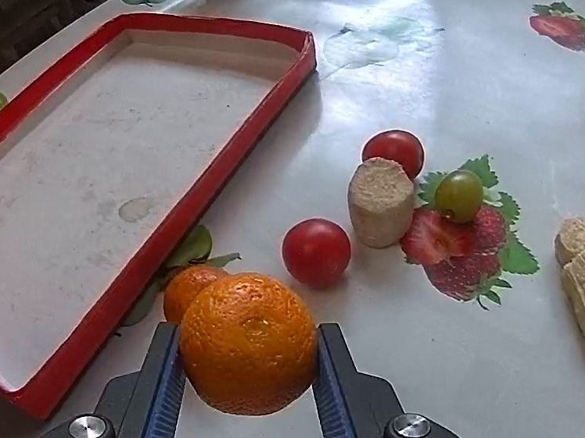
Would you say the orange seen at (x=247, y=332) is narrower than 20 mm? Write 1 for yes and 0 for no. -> 0
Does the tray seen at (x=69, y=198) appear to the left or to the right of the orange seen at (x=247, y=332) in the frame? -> left
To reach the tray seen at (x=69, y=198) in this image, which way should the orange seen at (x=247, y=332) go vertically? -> up
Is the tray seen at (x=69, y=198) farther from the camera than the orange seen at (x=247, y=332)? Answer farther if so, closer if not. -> farther
